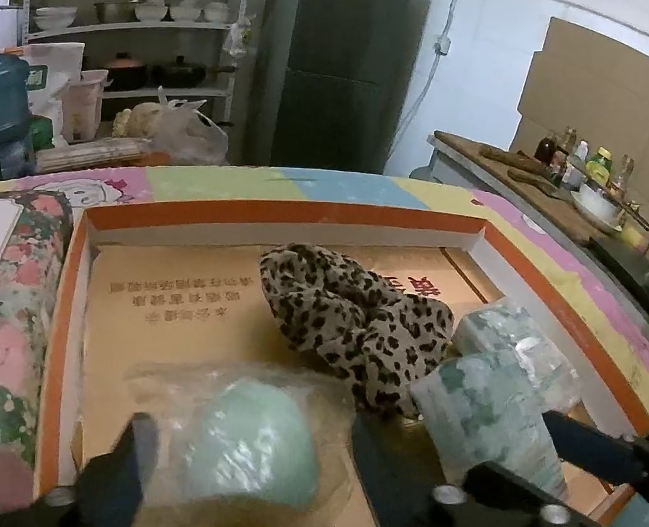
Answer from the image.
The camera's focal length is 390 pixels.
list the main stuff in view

leopard-print fabric, plastic-wrapped items, cardboard box, shelves, pots, bowls, bottles, floral fabric

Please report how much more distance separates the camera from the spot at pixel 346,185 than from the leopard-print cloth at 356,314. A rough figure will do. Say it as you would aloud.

Twenty-one centimetres

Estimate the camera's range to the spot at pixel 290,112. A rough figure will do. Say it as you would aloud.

One hundred seventy-five centimetres

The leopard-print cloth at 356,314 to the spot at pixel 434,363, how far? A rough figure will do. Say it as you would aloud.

Four centimetres

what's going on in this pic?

A gripper is over a shallow cardboard box holding a leopard-print fabric item and some plastic-wrapped things, on a colorful table in a kitchen.

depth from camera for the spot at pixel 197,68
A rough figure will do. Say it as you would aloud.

One hundred sixty-five centimetres

